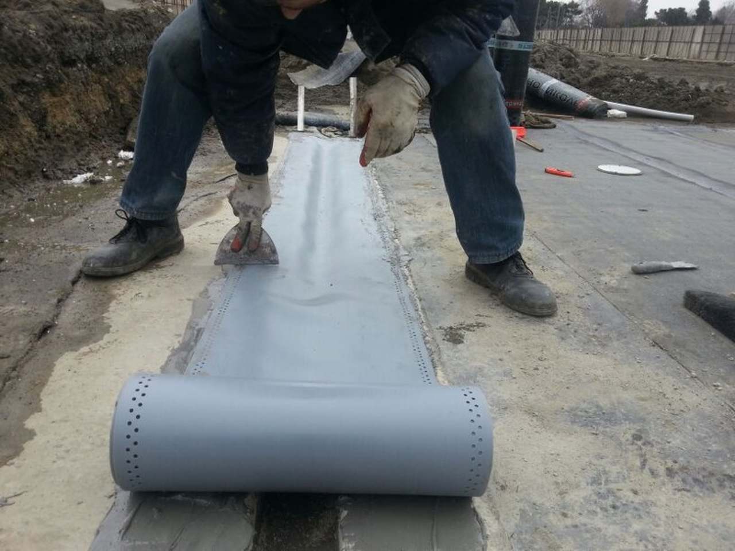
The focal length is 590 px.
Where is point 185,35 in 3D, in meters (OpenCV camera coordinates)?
(-0.52, -0.68, 1.68)

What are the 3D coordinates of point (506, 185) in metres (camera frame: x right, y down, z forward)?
(0.42, -0.28, 1.81)

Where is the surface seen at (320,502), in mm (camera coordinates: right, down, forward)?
(-87, 419, 1093)

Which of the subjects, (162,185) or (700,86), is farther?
(700,86)

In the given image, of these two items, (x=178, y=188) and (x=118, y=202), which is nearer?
(x=178, y=188)

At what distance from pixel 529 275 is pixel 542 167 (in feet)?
6.71

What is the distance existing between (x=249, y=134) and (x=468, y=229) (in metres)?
0.72

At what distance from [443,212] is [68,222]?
154 cm

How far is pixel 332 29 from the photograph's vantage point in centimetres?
154

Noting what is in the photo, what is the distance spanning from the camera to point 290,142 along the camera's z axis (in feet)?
12.6

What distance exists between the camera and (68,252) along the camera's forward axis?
2.02 meters

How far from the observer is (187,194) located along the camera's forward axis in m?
2.76

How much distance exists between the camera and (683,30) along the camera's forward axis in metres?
23.7

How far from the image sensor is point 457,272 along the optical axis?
2012 mm

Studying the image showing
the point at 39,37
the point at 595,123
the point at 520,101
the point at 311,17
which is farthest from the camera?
the point at 595,123

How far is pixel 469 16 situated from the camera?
148 cm

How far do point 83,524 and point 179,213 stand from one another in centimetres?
170

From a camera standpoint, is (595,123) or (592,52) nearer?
(595,123)

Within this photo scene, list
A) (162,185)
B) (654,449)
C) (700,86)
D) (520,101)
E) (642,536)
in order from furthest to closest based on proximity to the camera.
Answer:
(700,86) → (520,101) → (162,185) → (654,449) → (642,536)

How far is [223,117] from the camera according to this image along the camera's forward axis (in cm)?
166

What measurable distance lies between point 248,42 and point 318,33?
0.66ft

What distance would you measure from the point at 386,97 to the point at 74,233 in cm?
143

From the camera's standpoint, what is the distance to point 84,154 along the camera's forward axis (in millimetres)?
3377
